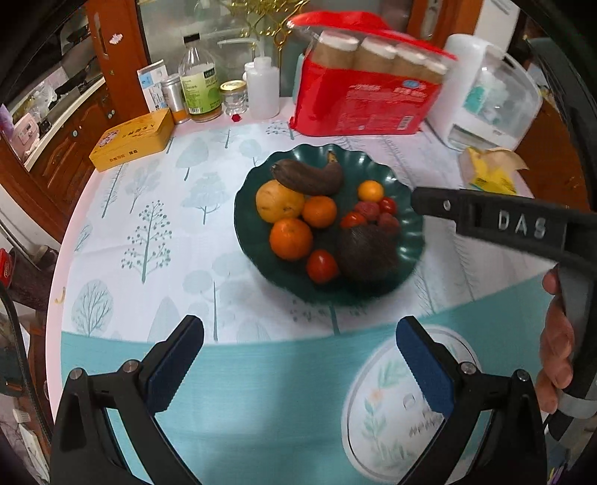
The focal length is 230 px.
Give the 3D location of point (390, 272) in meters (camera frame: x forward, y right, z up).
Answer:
(0.217, 0.094, -0.019)

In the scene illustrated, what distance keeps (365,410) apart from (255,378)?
119mm

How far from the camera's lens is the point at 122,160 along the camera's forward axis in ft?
1.07

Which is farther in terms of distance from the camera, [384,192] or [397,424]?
[384,192]

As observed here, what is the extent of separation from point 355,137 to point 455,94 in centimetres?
24.9

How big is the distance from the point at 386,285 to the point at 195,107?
0.45 meters

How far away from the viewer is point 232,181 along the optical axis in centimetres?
31.2

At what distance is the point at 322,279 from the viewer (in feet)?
0.74

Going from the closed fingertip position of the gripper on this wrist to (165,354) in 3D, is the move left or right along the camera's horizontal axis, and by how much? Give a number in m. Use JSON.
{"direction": "left", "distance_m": 0.052}

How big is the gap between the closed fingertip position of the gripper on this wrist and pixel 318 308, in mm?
113

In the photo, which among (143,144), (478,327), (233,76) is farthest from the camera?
(233,76)

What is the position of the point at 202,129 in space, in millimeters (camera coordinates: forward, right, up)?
(377, -187, 243)

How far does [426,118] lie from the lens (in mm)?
429

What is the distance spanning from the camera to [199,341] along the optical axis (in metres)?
0.10

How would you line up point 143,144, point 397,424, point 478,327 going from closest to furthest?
point 397,424
point 478,327
point 143,144

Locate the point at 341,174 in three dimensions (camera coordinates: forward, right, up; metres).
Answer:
(0.297, 0.061, 0.107)

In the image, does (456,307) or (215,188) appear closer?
(456,307)

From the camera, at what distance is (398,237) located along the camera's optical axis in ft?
0.89

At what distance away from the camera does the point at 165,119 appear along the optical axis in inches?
13.34

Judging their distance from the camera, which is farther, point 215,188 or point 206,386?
point 215,188

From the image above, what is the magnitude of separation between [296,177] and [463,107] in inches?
15.99

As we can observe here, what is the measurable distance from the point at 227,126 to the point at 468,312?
50.9 centimetres

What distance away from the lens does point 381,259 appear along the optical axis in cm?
21.1

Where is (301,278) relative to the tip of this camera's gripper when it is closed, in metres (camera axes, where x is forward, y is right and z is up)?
(0.111, 0.005, 0.008)

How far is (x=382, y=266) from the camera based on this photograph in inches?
8.34

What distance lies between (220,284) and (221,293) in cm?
1.1

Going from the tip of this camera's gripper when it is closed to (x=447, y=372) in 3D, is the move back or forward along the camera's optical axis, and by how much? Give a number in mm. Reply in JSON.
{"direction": "back", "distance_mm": 70}
